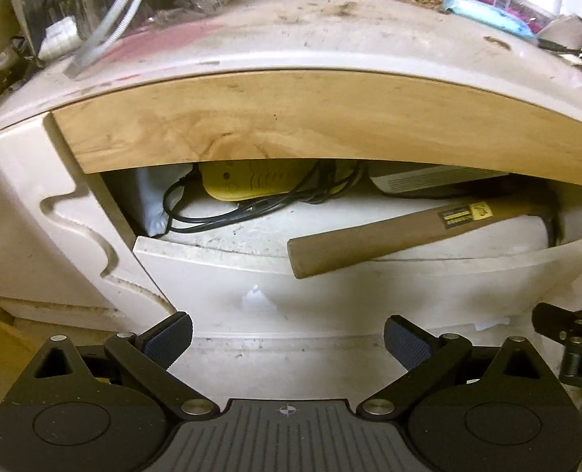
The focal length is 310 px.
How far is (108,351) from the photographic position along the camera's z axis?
79 mm

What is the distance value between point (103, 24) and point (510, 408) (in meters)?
0.35

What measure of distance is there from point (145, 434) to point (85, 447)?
14 millimetres

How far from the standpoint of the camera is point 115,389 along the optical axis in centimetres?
5.9

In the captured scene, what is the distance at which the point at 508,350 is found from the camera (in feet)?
0.24

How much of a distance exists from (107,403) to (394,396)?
2.68 inches

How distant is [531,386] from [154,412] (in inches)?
3.63

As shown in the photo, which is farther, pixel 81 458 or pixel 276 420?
pixel 276 420

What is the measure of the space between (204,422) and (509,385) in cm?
7.4

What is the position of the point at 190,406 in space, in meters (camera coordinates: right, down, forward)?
(-0.023, 0.039, 0.059)

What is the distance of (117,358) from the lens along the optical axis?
76 millimetres

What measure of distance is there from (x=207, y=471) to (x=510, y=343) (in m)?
0.10

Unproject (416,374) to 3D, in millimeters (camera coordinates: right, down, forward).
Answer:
(34, 38, 72)

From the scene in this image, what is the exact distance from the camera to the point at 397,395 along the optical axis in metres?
0.06

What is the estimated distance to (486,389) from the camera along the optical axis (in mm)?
58

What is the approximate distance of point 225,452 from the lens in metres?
0.05

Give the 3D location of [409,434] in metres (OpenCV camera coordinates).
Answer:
(0.024, 0.040, 0.049)

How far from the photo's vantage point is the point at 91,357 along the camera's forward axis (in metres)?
0.08

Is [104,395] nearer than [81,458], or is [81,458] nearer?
[81,458]

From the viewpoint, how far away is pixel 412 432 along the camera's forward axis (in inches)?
1.93
